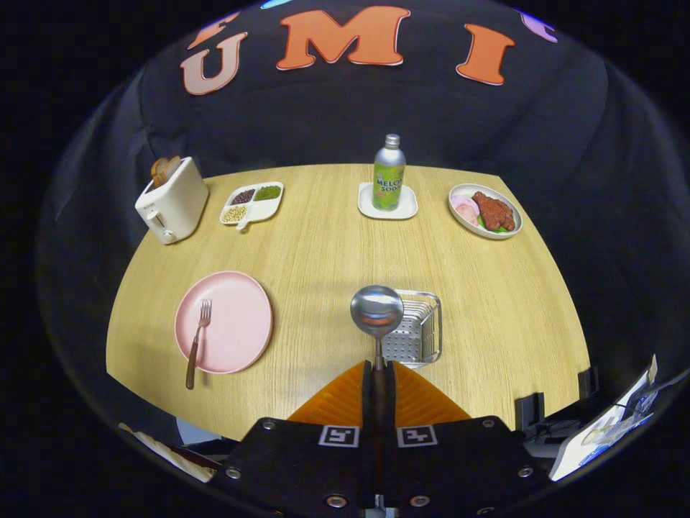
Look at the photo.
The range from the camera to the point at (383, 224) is 49.1 cm.
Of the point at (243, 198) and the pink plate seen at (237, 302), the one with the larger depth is the point at (243, 198).
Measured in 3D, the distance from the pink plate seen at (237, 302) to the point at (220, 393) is 18.6 cm.
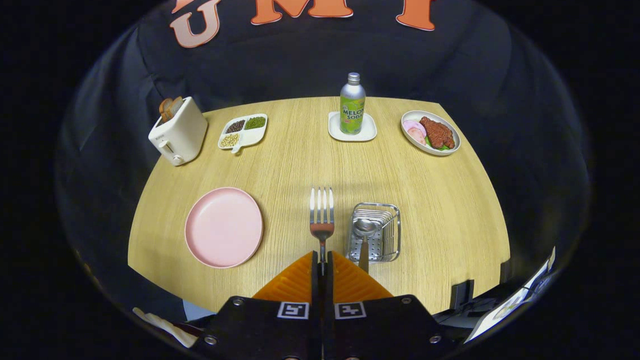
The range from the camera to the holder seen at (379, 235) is 31.2 cm.
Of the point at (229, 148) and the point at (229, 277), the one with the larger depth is the point at (229, 148).
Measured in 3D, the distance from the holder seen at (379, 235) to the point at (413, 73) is 69.2 cm.
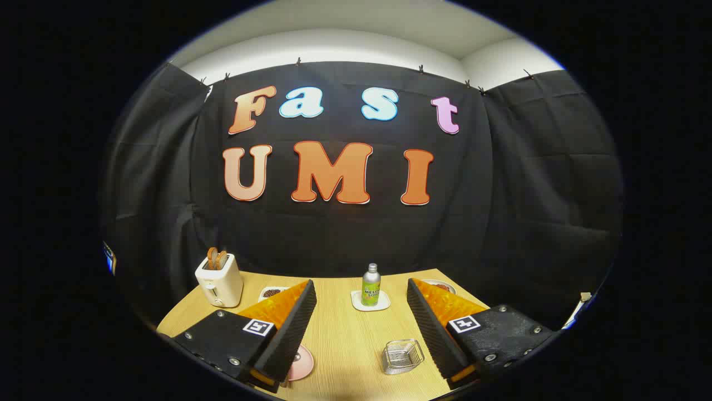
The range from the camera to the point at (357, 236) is 84.4 cm.
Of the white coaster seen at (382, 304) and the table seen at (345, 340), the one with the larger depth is the white coaster.
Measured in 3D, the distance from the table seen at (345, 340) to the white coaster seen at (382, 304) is 21.7 cm.
